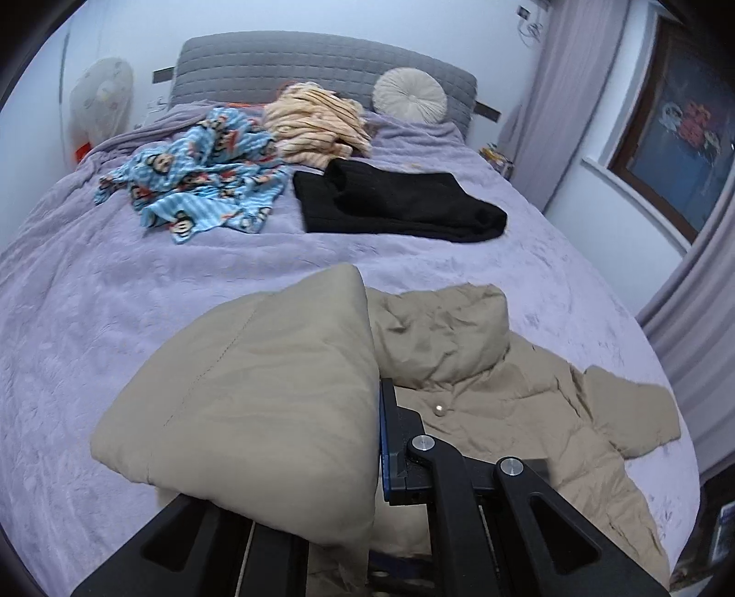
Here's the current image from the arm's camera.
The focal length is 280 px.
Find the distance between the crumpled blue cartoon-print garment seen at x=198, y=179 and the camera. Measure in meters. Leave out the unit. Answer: 0.436
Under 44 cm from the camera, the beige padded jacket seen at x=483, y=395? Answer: Yep.
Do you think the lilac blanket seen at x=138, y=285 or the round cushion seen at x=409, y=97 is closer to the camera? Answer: lilac blanket
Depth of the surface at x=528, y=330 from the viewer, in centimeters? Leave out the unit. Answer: 40.2
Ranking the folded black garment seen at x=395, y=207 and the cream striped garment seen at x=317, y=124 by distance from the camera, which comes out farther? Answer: cream striped garment
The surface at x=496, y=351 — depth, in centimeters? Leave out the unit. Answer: 31.5
